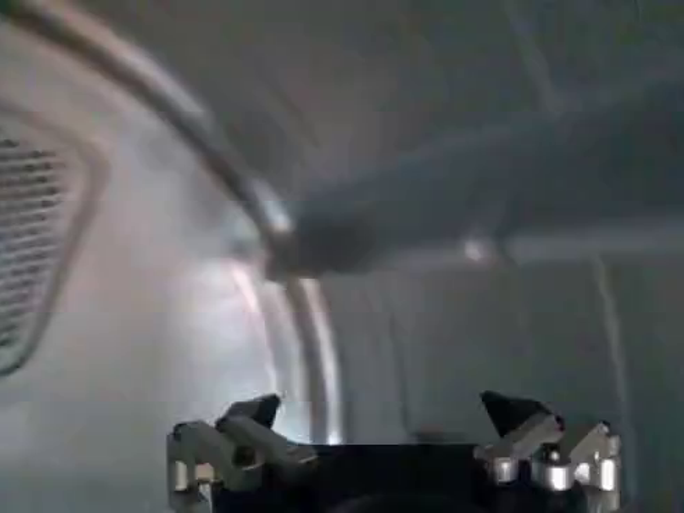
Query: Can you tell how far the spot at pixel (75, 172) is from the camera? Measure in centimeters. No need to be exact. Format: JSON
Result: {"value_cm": 29}
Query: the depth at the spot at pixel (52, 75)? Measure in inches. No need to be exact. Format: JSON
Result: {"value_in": 11}
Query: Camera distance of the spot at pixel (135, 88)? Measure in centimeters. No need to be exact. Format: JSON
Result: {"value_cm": 29}
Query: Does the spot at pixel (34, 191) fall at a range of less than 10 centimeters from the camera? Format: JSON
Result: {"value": false}
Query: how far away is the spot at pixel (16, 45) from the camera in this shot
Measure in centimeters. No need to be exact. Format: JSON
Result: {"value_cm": 26}
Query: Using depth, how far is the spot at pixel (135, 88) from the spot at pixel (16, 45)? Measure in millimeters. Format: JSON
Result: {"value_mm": 61}
